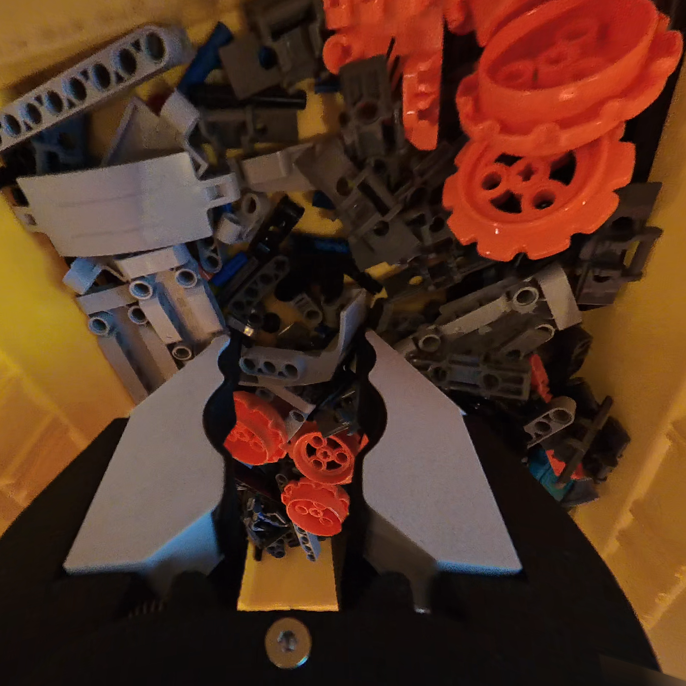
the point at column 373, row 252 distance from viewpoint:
5.0 in
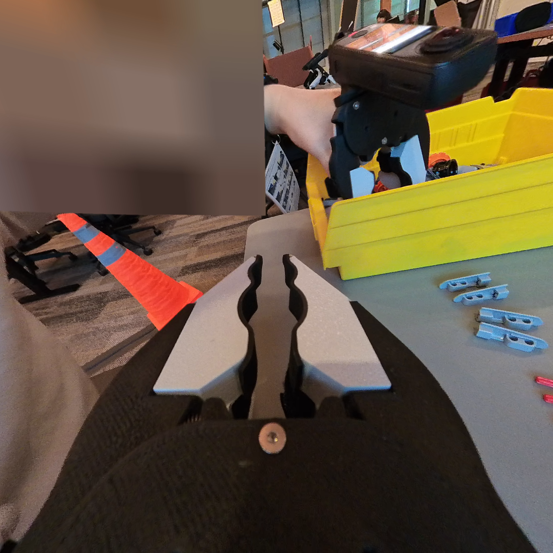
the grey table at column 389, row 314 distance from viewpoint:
8.6 in
